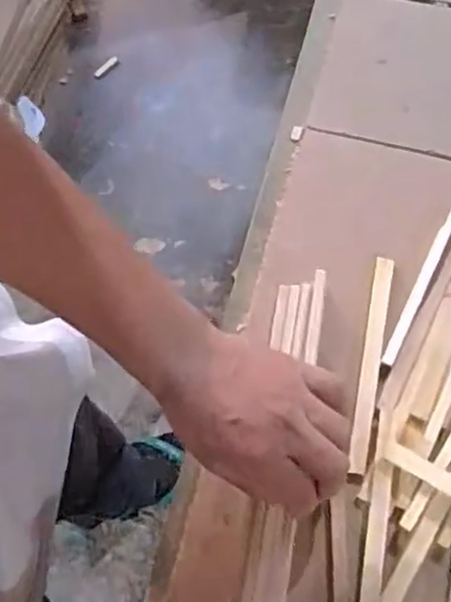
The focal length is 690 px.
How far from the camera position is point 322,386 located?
481 mm

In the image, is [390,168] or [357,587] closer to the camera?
[357,587]

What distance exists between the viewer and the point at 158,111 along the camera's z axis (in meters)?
1.50

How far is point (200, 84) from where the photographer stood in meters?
1.47

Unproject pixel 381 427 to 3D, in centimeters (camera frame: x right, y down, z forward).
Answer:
(11.5, 9.1, 51.9)

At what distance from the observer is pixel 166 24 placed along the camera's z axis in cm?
153.7

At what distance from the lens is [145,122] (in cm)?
149.9

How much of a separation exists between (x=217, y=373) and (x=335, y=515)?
165 millimetres

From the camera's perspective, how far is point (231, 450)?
44.4cm

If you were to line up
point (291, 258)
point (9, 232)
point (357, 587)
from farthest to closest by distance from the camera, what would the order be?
point (291, 258) → point (357, 587) → point (9, 232)

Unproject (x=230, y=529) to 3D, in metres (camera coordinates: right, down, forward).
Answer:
(0.004, 0.165, 0.529)

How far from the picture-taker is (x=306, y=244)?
1.902 ft

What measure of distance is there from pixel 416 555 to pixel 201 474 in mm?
164

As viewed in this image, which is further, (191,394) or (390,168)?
(390,168)

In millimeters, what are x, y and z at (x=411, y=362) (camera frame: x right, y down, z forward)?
(142, 46, 534)

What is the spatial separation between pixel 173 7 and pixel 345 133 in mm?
1122

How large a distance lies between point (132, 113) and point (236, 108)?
240mm

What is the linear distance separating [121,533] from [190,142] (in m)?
0.79

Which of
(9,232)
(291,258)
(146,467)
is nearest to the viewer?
(9,232)

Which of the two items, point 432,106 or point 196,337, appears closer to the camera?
point 196,337

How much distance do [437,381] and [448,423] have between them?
0.100 ft

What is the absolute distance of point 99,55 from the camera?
60.72 inches

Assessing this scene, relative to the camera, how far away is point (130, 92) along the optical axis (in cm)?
151.8
